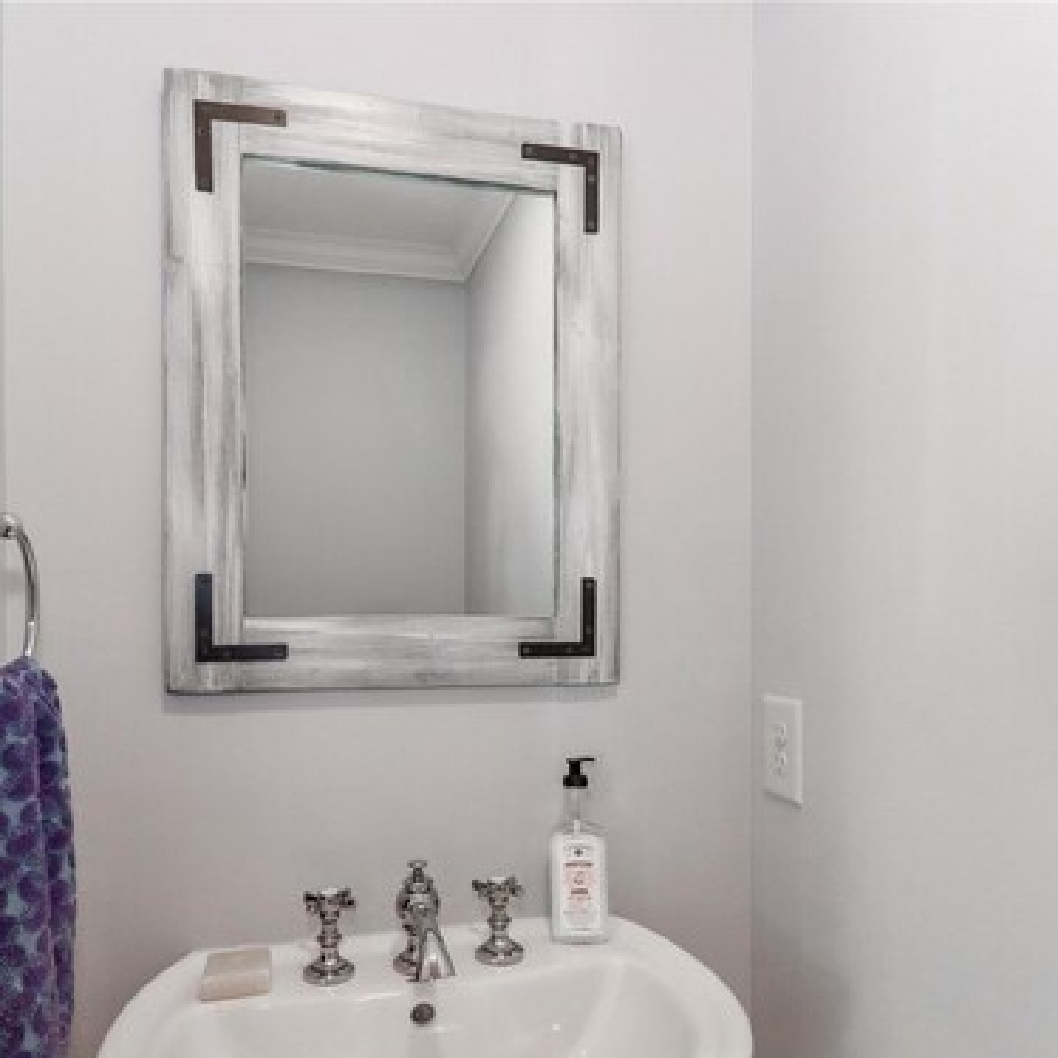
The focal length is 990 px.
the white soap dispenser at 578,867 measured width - 6 cm.
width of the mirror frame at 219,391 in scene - 48 cm.
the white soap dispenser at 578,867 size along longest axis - 20 cm.
